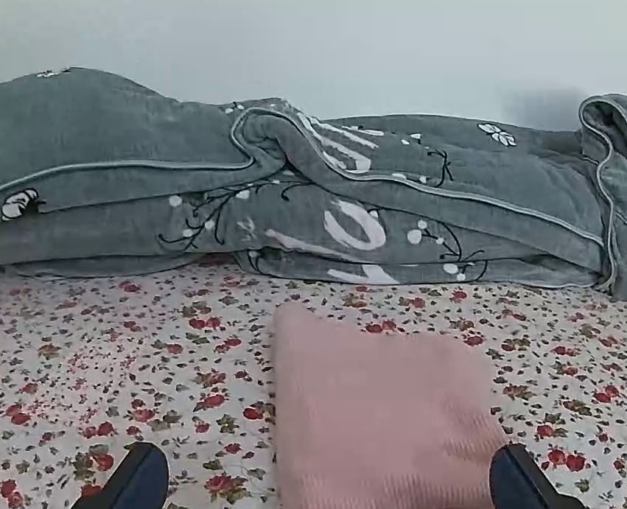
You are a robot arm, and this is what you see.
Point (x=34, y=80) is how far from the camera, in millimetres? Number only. 680
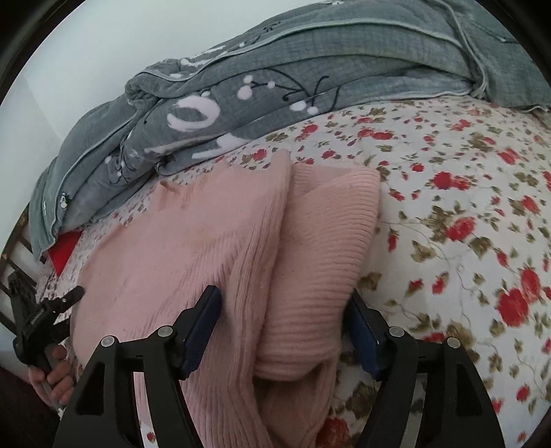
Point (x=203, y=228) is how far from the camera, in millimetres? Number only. 181
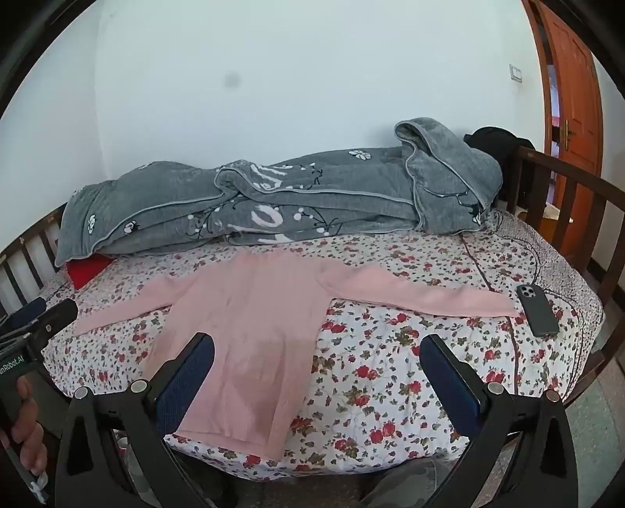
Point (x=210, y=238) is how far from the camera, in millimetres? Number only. 797
